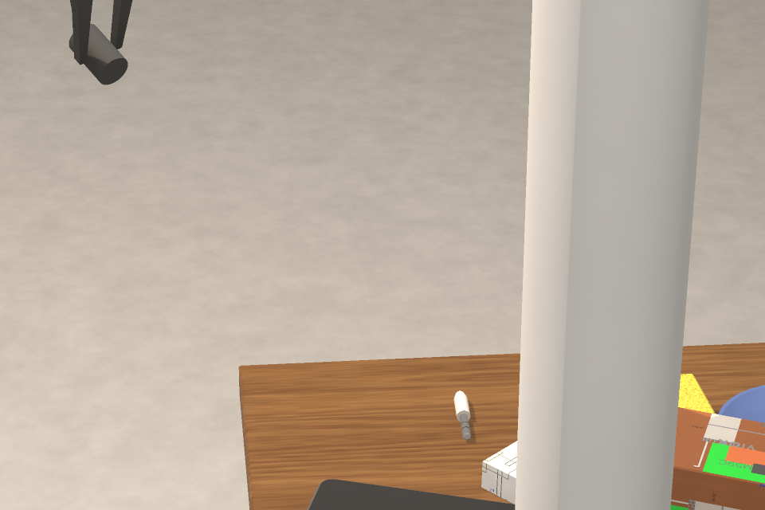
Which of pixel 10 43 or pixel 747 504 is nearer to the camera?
pixel 747 504

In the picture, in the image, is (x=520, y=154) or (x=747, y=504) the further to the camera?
(x=520, y=154)

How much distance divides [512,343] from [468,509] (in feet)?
5.092

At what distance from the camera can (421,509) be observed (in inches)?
51.00

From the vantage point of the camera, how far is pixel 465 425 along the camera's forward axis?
1.398 meters

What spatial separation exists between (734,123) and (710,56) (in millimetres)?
391

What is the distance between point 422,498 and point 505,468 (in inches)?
2.51

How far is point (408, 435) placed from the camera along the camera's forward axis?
1399mm

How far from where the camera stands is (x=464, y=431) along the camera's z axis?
1391 mm

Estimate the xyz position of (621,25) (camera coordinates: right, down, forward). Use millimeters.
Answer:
(79, -76, 606)

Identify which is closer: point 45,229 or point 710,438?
point 710,438

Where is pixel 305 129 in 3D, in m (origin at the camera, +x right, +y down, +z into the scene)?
(-0.152, -0.249, 3.612)

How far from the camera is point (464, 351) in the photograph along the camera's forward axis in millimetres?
2819

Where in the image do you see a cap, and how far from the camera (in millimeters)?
(103, 57), 1054 millimeters

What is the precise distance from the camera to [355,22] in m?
4.193

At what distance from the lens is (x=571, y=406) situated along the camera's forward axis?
670mm

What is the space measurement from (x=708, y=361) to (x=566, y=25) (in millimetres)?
934

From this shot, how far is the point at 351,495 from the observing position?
1.310 m
